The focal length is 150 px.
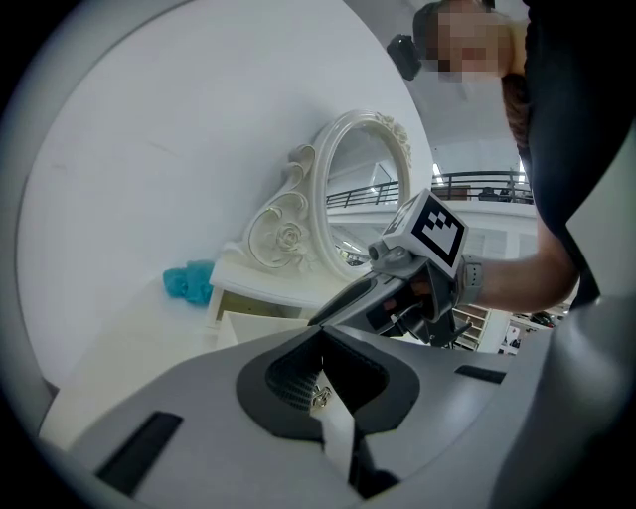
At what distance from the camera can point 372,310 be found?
0.410 feet

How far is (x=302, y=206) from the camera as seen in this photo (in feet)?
1.131

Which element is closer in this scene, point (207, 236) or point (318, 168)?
point (207, 236)

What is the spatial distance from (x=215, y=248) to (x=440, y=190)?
3919 mm

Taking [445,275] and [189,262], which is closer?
[445,275]

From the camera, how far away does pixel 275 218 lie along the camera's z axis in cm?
31.8

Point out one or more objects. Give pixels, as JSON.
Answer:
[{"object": "small metal knob", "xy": [320, 399]}]

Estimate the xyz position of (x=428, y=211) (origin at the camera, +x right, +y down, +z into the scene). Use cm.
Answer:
(9.9, -3.9, 11.6)

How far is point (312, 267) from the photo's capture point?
1.315 ft

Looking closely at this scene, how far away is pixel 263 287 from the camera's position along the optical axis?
0.223 m

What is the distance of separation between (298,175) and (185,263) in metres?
0.319

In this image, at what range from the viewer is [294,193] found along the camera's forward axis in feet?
1.075

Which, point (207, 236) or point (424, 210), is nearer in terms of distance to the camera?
point (424, 210)

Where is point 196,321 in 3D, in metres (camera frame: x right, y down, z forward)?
(-0.221, 0.122, 0.212)

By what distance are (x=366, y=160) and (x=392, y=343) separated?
610 mm

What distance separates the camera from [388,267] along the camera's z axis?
0.151 meters

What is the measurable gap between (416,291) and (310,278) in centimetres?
30.0

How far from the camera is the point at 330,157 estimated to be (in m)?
0.351
